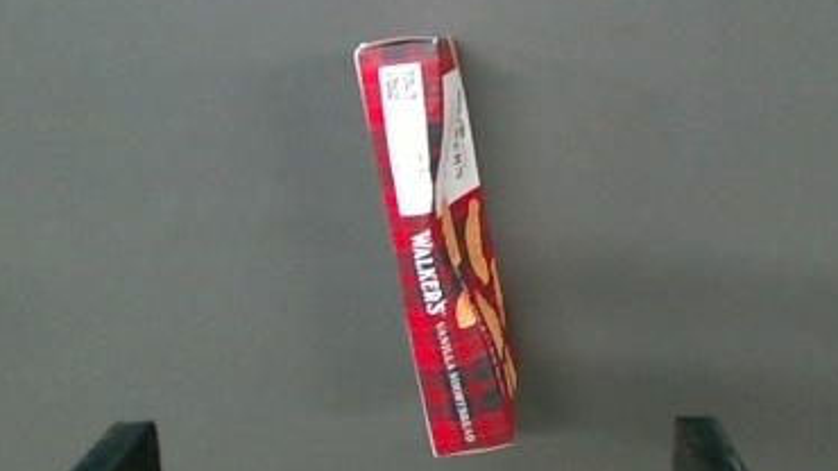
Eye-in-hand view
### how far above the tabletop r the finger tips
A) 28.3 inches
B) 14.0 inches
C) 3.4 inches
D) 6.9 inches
B

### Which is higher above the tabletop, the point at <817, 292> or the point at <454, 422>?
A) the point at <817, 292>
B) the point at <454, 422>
B

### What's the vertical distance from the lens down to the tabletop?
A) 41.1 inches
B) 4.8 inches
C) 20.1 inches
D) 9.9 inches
C

